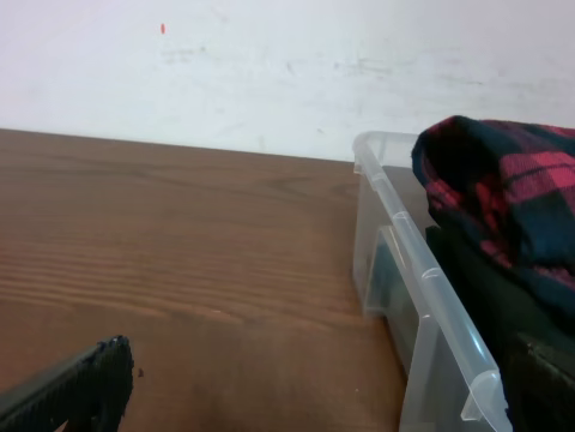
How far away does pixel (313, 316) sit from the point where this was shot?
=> 0.338 m
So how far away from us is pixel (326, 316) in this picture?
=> 0.339 m
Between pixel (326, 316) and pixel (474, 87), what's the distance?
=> 0.409 m
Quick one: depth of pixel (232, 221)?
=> 0.455 m
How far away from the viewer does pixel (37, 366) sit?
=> 0.281 m
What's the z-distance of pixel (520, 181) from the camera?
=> 0.193 m
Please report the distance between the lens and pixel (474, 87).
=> 0.538 m
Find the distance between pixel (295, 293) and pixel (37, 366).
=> 0.203 m
